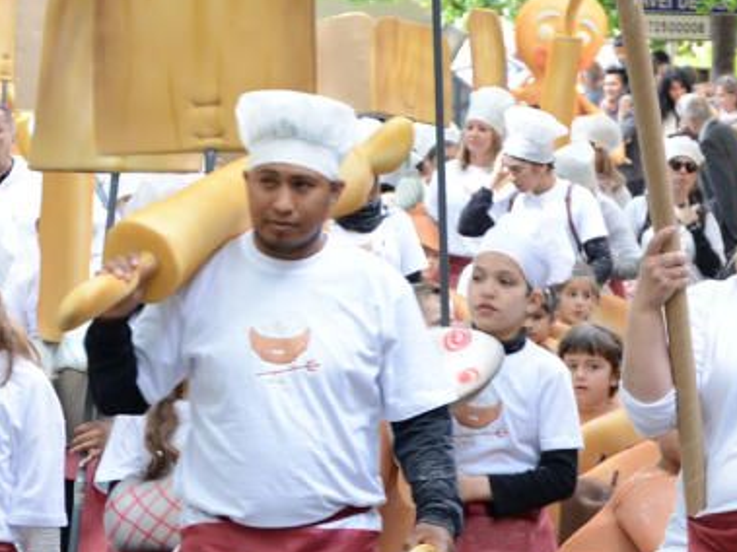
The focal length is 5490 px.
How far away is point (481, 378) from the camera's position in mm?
13791

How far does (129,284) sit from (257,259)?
0.33 m

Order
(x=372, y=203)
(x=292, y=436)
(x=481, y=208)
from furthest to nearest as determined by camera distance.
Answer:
(x=481, y=208)
(x=372, y=203)
(x=292, y=436)

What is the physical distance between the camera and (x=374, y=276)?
1175 cm

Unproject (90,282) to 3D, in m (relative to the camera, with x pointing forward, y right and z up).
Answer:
(11.58, -0.59, -0.01)

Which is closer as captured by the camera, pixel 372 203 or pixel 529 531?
pixel 529 531

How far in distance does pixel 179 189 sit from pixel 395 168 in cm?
52

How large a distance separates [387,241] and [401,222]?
939 millimetres

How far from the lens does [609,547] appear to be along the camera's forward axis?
1298 cm

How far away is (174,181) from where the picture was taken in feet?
43.3

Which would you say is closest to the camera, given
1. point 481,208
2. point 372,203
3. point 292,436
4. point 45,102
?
point 292,436

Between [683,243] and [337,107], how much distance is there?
0.99 metres

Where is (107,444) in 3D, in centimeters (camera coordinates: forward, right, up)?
(1296, -62, -40)

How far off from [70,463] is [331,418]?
6.09 m

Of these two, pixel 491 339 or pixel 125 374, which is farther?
pixel 491 339

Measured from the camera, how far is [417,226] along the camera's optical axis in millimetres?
25540

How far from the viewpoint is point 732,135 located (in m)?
27.0

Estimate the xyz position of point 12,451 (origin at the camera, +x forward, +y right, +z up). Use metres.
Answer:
(12.55, -0.81, -0.40)

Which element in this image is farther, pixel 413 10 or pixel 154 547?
pixel 413 10

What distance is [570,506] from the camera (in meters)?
16.0

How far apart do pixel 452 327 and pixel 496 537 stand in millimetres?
653

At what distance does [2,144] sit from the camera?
64.4ft

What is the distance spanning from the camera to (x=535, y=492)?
14428 millimetres
